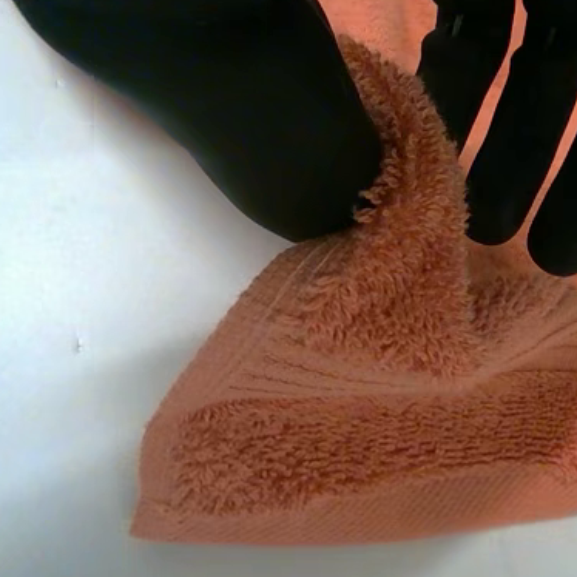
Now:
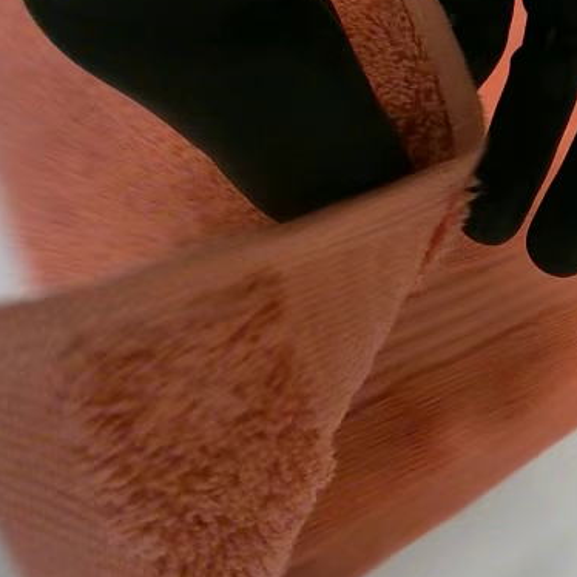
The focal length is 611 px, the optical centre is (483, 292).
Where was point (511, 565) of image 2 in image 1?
out of view
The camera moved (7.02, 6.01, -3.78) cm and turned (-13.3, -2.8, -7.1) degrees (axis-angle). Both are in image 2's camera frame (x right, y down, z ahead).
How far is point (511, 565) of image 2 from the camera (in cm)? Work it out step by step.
Match in image 1: out of view, so can't triangulate
Estimated depth ≈ 21.1 cm
